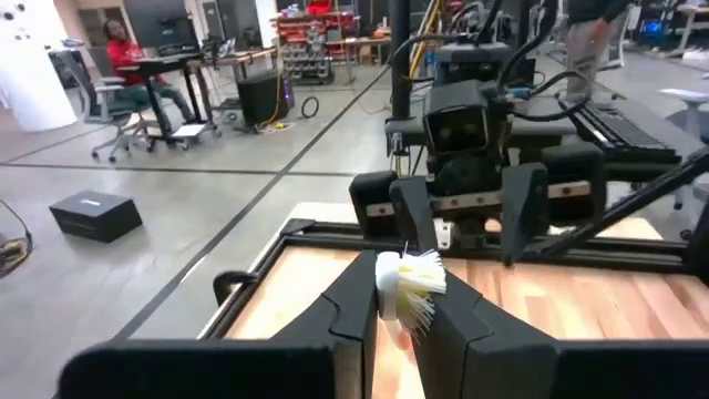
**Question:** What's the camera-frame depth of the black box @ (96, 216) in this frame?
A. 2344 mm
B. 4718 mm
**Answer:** A

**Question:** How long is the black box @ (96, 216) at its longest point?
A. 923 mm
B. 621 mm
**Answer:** B

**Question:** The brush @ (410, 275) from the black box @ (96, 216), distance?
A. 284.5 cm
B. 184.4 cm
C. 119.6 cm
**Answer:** A

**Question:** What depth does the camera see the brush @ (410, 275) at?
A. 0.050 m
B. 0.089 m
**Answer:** B

